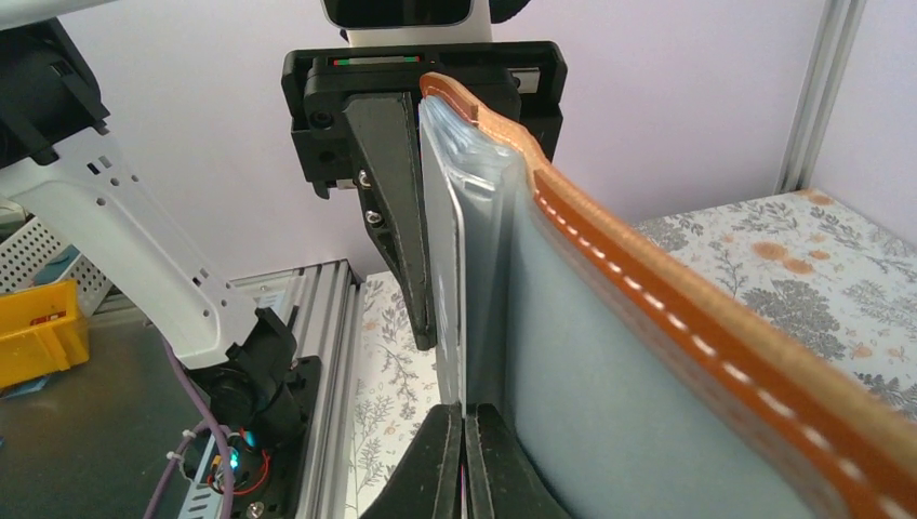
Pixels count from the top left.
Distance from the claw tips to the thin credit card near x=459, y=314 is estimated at 25 mm.
